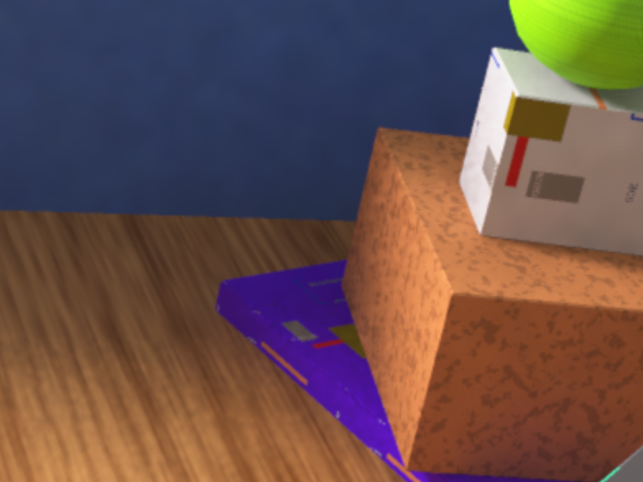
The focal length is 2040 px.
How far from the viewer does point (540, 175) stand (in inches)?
30.72

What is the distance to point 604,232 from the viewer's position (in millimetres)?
796

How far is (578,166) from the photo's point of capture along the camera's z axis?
30.73 inches

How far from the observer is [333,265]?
919mm

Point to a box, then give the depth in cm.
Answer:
(512, 331), 75.6 cm

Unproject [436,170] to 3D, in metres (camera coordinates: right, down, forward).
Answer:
(0.047, -0.029, 0.838)

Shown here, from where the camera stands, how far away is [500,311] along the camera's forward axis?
0.75 meters

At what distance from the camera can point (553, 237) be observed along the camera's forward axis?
79.4cm

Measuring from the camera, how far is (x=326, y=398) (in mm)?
835

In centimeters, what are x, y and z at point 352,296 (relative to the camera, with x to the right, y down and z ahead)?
(1.3, 2.4, 88.0)

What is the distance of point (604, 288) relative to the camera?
771mm
